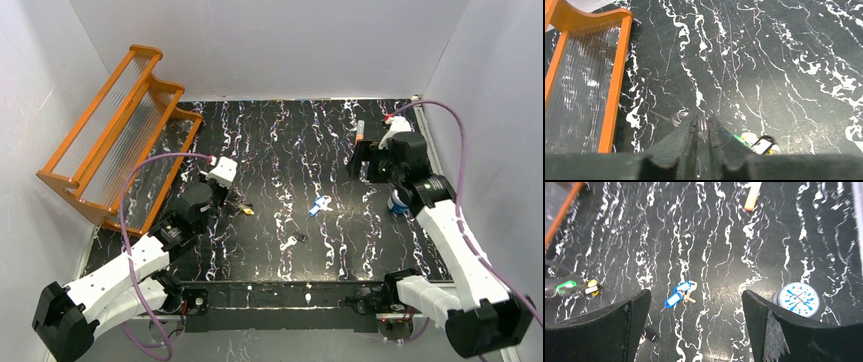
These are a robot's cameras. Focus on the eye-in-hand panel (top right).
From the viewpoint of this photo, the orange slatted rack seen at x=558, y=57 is 0.49 m away.
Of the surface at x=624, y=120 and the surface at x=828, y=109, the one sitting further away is the surface at x=624, y=120.
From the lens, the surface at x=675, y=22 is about 0.47 m away.
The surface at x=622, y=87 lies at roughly 0.43 m from the camera.
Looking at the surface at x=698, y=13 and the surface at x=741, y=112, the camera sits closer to the surface at x=741, y=112.
